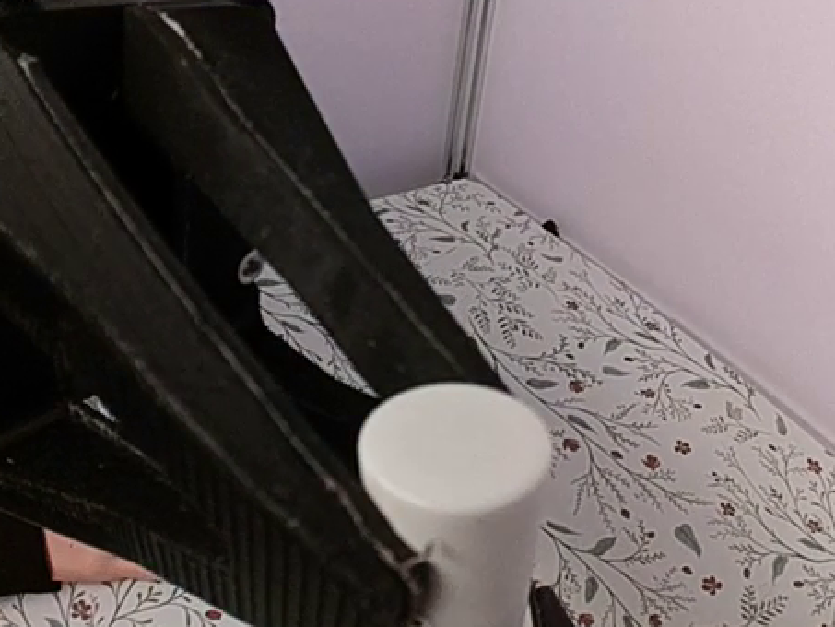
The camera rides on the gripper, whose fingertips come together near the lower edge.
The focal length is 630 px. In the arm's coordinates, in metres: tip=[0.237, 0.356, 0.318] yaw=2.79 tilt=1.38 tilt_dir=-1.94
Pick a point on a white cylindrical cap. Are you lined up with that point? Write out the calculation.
White cylindrical cap: at (456, 454)
Spot straight below the gripper: (447, 614)
Gap right in the image ≈ -0.006 m
Gap up in the image ≈ -0.014 m, ignoring height (the point only appears above the landing spot because of the viewpoint)
Image right, in the arm's axes = (cos(yaw), sin(yaw)) = (cos(2.79), sin(2.79)) = (-0.939, 0.344)
Image up, in the arm's axes = (-sin(yaw), cos(yaw)) = (-0.344, -0.939)
Move = gap right × image right + gap up × image up = -0.006 × (-0.939, 0.344) + (-0.014) × (-0.344, -0.939) = (0.010, 0.011) m
New position = tip + move = (0.237, 0.356) + (0.010, 0.011) = (0.247, 0.367) m
Distance to move = √(0.010² + 0.011²) = 0.015 m
Lined up (within 0.02 m)? 0.015 < 0.02, so yes
